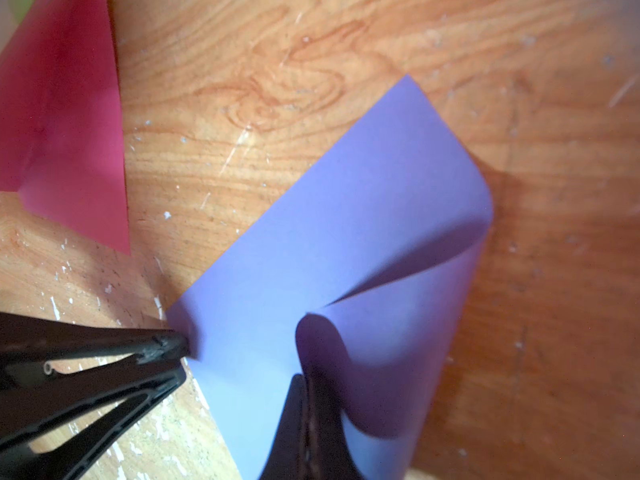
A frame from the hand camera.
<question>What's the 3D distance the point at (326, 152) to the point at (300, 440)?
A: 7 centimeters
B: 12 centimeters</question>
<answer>A</answer>
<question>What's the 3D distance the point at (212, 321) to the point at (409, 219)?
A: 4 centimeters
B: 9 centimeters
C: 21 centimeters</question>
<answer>B</answer>
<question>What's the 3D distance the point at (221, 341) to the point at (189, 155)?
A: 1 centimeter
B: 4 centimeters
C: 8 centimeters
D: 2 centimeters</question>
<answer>C</answer>
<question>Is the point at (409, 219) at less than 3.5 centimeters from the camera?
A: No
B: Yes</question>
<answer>A</answer>
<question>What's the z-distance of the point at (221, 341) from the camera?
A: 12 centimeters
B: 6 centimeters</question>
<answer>A</answer>
